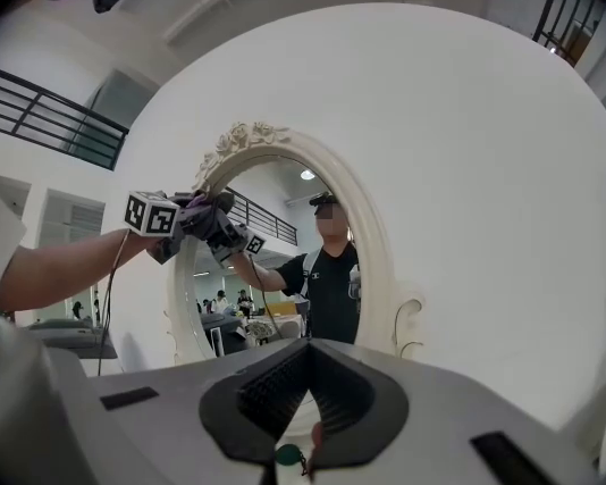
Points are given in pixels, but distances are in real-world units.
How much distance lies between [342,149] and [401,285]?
0.785 ft

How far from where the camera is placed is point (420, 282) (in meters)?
0.20

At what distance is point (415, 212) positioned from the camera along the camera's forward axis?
0.719 feet

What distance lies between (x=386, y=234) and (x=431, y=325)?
0.471 ft

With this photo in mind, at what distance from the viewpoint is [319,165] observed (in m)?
0.29

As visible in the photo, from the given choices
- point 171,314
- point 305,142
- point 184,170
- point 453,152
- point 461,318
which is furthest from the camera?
point 184,170

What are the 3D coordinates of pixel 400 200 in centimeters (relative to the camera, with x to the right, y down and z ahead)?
(14.2, -6.4, 23.0)

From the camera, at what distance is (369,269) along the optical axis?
227 mm

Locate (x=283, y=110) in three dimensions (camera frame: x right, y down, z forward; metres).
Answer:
(-0.046, -0.304, 0.347)

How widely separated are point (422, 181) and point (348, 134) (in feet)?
0.49

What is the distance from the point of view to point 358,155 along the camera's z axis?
26.5cm

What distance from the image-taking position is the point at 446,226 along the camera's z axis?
201 millimetres

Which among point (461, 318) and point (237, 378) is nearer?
point (237, 378)

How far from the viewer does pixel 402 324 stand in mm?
200

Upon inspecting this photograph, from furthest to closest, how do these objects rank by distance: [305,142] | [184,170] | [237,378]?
[184,170] > [305,142] > [237,378]

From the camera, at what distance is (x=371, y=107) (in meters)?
0.27

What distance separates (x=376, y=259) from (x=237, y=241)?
328mm

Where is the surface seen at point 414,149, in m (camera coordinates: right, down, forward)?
(0.179, -0.154, 0.233)

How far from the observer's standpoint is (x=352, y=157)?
268mm

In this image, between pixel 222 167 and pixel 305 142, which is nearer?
pixel 305 142

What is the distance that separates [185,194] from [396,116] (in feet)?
1.64

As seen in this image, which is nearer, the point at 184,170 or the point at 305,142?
the point at 305,142

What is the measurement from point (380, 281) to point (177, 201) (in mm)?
456
